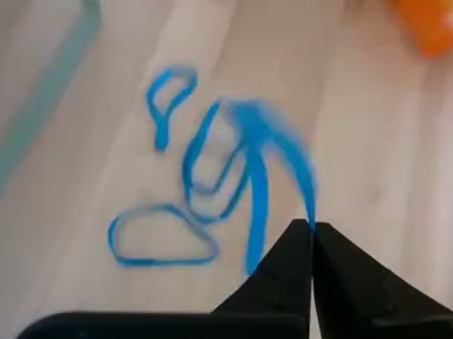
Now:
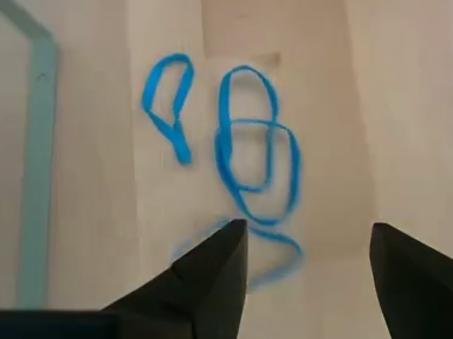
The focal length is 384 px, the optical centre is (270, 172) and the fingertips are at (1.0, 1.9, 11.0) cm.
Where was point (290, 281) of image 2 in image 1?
[199, 270]
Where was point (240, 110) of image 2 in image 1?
[217, 132]
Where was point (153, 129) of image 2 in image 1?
[147, 113]
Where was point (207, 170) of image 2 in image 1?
[173, 162]
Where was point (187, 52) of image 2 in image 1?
[197, 71]
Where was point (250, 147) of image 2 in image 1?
[212, 160]
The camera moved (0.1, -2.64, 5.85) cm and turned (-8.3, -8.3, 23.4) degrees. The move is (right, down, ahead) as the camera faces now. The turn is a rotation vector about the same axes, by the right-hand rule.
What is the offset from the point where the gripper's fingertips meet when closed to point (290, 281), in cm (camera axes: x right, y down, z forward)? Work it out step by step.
Match in image 1: (199, 270)
Lens distortion: small
Corrected for the turn = (199, 270) rotated by (8.3, 8.3, -23.4) degrees = (287, 221)
Parallax in y = 221 - 281 = -60 px
Pixels from centre = 221 - 172 = 49 px
Depth = (focal length * move down - pixels from centre * move ahead) / parallax = (384 * (-2.64) - 49 * 5.85) / (-60) = (-1013.76 - 286.65) / (-60) = -1300.41 / (-60) = 21.7 cm
Right of the camera = (x - centre x) * depth / focal length = (290 - 270) * 21.7 / 384 = 1.1 cm
Down from the camera = (y - centre y) * depth / focal length = (281 - 172) * 21.7 / 384 = 6.2 cm
Offset = (right, down, depth) - fingertips = (1.1, 6.2, 21.7) - (1.0, 1.9, 11.0) = (0.1, 4.3, 10.7) cm
Between the fingers? no
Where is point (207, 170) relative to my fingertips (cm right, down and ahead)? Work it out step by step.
Match in image 1: (173, 162)
Lens distortion: small
Corrected for the turn = (173, 162) rotated by (8.3, 8.3, -23.4) degrees = (221, 136)
Parallax in y = 136 - 170 = -34 px
Pixels from centre = 136 - 172 = -36 px
Depth = (focal length * move down - pixels from centre * move ahead) / parallax = (384 * (-2.64) - (-36) * 5.85) / (-34) = (-1013.76 - (-210.6)) / (-34) = -803.16 / (-34) = 23.6 cm
Right of the camera = (x - centre x) * depth / focal length = (207 - 270) * 23.6 / 384 = -3.9 cm
Down from the camera = (y - centre y) * depth / focal length = (170 - 172) * 23.6 / 384 = -0.1 cm
Offset = (right, down, depth) - fingertips = (-3.9, -0.1, 23.6) - (1.0, 1.9, 11.0) = (-4.9, -2.0, 12.6) cm
Between the fingers? no
